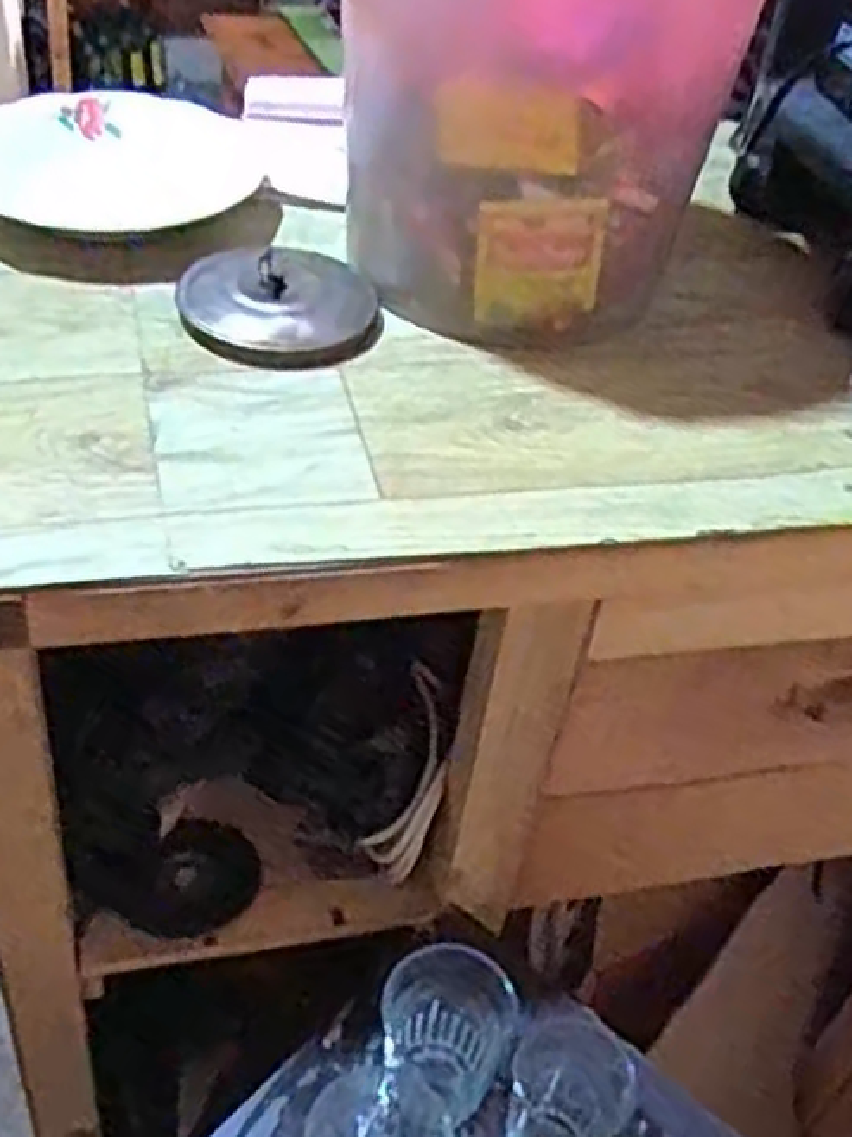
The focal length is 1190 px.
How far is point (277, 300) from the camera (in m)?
0.71
